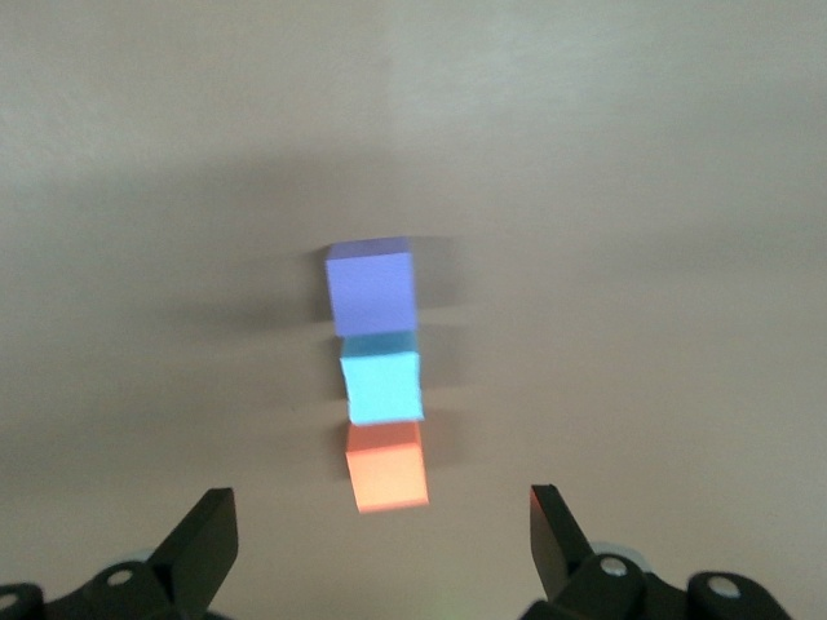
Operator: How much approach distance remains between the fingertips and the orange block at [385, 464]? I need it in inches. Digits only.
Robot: 10.1
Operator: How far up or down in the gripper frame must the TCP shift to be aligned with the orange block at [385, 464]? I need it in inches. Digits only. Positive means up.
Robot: -4.0
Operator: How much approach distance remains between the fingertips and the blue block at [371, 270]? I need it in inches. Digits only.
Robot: 8.1
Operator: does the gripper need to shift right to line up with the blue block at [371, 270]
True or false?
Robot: False.
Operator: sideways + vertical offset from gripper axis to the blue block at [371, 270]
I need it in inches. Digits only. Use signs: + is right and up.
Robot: -0.8, 2.6
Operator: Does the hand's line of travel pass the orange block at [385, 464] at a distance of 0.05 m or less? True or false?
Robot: False.
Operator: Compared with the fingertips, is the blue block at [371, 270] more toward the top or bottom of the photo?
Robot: Top.
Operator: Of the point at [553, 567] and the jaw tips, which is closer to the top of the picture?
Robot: The jaw tips.
